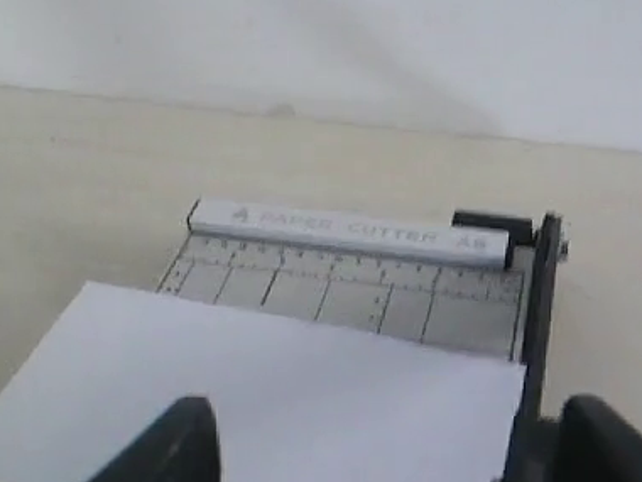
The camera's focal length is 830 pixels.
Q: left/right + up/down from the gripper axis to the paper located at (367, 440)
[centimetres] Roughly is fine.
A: left 1 centimetre, then down 12 centimetres
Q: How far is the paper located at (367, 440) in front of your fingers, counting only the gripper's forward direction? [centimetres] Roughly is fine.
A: 18 centimetres
